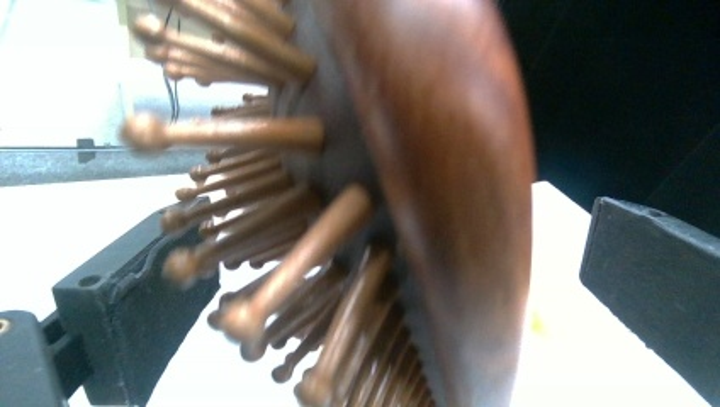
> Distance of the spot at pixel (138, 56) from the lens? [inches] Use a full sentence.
Relative to the camera, the spot at pixel (138, 56) sits at a depth of 47.4in.
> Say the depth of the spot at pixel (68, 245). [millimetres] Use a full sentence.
The spot at pixel (68, 245) is at a depth of 244mm.
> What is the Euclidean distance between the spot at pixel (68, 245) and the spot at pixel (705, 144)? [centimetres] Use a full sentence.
As the crow flies, the spot at pixel (68, 245) to the spot at pixel (705, 144) is 106.0cm.
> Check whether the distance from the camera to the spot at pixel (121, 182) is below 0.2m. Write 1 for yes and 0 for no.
0
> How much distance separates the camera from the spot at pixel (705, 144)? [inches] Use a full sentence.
The depth of the spot at pixel (705, 144) is 29.9in.
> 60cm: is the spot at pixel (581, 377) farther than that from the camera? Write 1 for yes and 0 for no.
0
